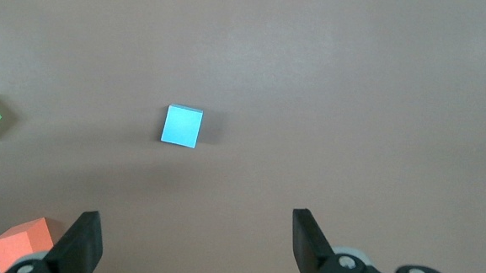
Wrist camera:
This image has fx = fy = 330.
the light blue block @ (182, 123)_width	5.8 cm.
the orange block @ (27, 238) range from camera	53.9 cm.
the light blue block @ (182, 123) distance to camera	54.7 cm.
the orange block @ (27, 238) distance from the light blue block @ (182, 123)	32.2 cm.
